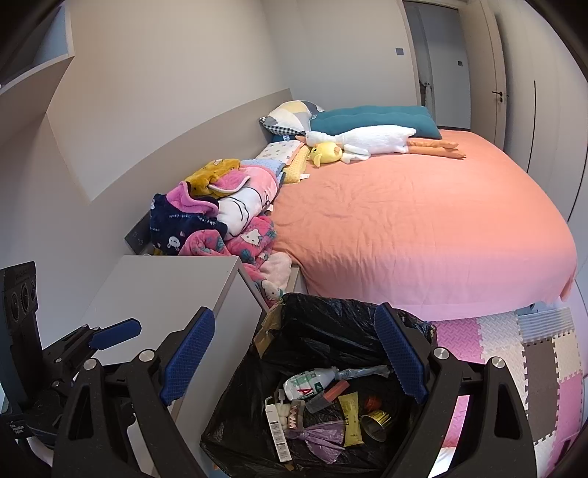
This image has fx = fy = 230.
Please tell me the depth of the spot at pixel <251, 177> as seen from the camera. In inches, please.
36.6 in
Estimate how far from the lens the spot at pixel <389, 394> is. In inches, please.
15.8 in
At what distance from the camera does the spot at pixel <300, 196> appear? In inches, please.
43.5 in
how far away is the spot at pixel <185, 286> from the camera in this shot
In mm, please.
417 mm
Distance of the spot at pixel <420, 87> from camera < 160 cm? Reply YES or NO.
NO
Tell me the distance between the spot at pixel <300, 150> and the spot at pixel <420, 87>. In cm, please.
316.4 cm
